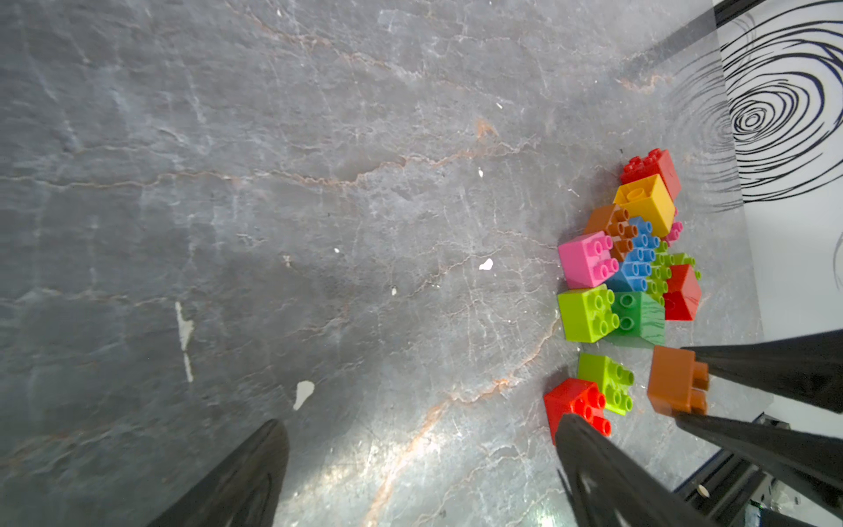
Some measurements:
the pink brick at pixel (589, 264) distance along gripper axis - 0.121 m
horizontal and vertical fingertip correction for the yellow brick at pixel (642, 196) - right by 0.193 m, then up by 0.022 m
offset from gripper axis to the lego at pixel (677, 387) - right by 0.150 m, then down by 0.048 m
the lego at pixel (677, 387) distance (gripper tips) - 0.169 m
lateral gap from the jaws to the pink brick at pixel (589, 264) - right by 0.118 m
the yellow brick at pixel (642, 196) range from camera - 0.256 m
